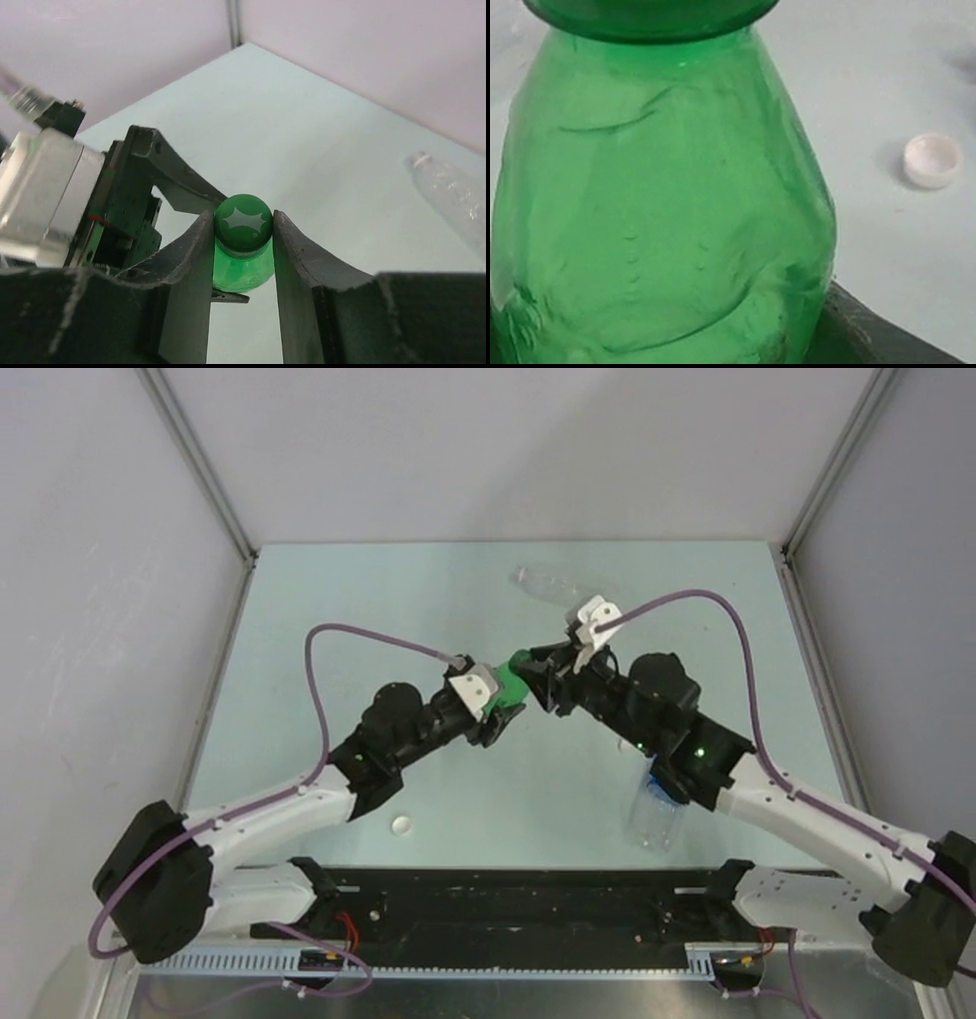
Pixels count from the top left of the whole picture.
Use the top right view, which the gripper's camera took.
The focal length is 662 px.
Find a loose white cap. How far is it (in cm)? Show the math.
Location: (933, 160)
Edge pixels: (902, 160), (961, 160)
Size in the image = 961 - 902 = 59 px
Actual size ~ 3.3 cm
Depth = focal length * actual size / size in the image = 662 * 3.3 / 59 = 37.0 cm
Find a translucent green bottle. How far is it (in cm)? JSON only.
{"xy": [662, 298], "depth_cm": 9.2}
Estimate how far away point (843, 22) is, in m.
0.472
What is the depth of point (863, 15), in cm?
47.2
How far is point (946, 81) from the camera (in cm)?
42.1
